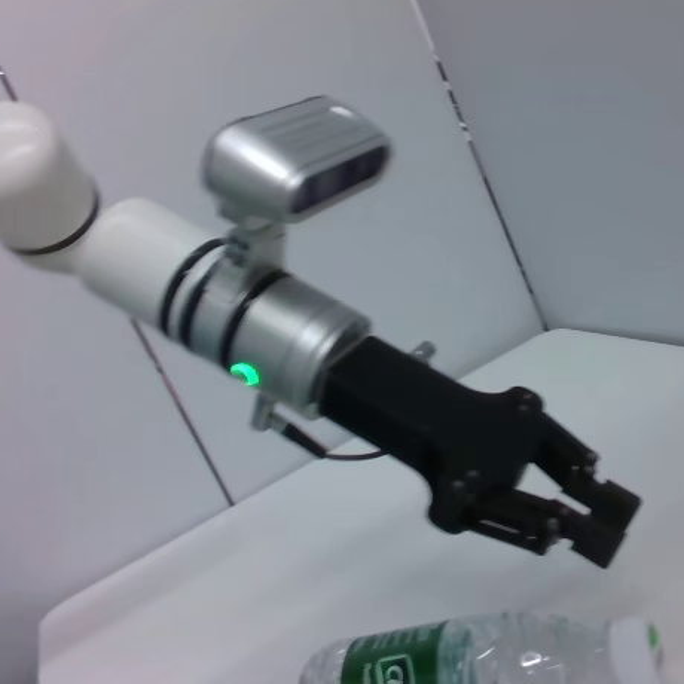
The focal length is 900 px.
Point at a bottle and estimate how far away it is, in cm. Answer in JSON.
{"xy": [488, 659], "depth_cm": 41.6}
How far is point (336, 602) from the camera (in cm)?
63.5
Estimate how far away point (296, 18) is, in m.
0.899
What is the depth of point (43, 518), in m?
0.830
